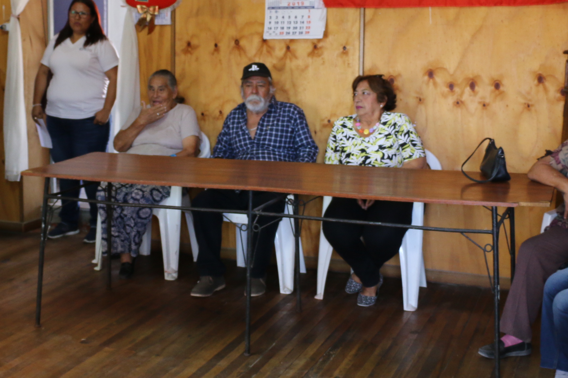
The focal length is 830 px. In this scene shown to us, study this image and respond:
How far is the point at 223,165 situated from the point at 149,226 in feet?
3.42

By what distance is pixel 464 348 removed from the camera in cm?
384

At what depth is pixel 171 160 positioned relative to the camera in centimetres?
434

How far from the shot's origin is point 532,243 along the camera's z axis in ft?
11.9

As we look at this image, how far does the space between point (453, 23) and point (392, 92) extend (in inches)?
20.3

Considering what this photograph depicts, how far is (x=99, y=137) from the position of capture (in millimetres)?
5299

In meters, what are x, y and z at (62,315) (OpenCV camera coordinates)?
(-1.11, 0.63, 4.11)

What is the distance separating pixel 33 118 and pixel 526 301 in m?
3.34

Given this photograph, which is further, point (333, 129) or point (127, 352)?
point (333, 129)

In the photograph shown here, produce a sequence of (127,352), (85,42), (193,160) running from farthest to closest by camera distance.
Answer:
1. (85,42)
2. (193,160)
3. (127,352)

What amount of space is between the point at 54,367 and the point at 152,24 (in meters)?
2.52

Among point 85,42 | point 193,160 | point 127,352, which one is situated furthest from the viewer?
point 85,42

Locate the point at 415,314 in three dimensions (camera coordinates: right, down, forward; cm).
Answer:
(66, 63, 431)

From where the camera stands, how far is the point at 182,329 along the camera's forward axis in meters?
3.97

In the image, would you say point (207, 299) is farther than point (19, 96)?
No

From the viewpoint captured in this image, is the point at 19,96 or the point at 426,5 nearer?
the point at 426,5

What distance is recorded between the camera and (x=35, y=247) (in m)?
5.36

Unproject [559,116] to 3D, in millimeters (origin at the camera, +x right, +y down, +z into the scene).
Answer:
(1443, -386, 4534)

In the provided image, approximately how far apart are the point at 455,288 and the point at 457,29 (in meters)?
1.44

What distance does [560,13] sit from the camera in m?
4.47

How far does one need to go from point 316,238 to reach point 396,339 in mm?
1252

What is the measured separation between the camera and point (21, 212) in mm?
5712

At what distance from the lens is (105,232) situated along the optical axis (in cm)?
489
